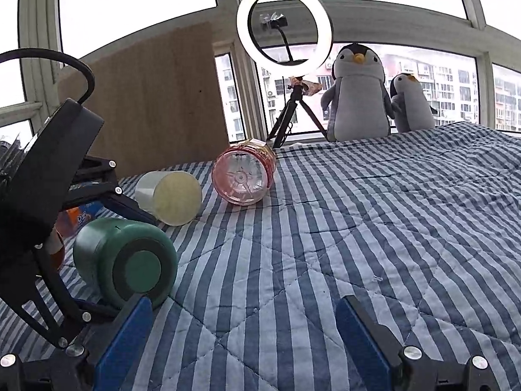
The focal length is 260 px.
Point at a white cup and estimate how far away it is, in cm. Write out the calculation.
Location: (171, 196)
Edge pixels: (168, 171), (169, 225)
Span in the image = sqrt((169 - 168)**2 + (225 - 171)**2) = 54 px
Actual span ~ 7.0 cm
Distance = focal length * actual span / span in the image = 260 * 7.0 / 54 = 33.7 cm
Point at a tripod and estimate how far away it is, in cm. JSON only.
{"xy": [278, 134], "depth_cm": 62.1}
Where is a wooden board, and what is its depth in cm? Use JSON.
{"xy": [157, 99], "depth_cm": 63.1}
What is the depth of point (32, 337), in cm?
17.2
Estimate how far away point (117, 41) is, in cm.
60.1
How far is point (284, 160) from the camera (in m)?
0.545
